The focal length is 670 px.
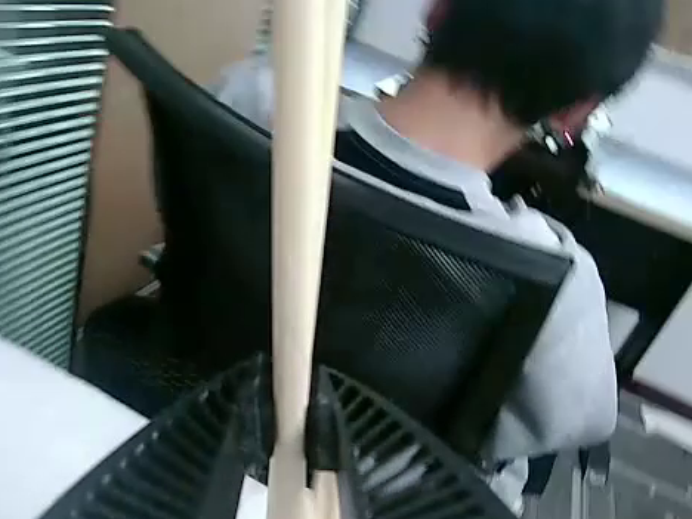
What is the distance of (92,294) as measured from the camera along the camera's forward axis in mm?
1049

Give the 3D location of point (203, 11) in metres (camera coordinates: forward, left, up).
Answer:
(0.991, 0.211, 0.367)

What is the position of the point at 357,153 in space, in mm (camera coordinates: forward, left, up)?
(566, -9, 89)

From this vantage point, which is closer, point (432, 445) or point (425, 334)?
point (432, 445)

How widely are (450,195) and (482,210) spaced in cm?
3.1

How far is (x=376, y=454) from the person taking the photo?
10.3 cm

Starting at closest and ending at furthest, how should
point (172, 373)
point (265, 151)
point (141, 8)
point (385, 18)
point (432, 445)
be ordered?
1. point (432, 445)
2. point (265, 151)
3. point (172, 373)
4. point (141, 8)
5. point (385, 18)

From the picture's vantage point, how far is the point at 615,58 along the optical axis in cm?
53.3

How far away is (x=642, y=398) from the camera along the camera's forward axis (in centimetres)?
225.4

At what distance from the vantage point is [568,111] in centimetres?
57.2

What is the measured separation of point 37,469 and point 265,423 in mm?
336

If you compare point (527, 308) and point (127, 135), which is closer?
point (527, 308)

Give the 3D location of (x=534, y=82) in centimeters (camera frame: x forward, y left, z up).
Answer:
(54.7, -14.9, 14.1)

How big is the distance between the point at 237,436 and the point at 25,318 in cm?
94.3

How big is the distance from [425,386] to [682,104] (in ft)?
5.692

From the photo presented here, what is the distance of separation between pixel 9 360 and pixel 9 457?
0.288 feet

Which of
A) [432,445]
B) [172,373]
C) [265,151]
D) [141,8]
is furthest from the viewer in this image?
[141,8]

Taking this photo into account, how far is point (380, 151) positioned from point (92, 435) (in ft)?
1.029

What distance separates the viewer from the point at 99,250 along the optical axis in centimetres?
101.6

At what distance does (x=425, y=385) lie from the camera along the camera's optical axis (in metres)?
0.556

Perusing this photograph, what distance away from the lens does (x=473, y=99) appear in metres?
0.566

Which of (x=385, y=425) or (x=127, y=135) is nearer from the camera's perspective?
(x=385, y=425)

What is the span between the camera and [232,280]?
22.54 inches
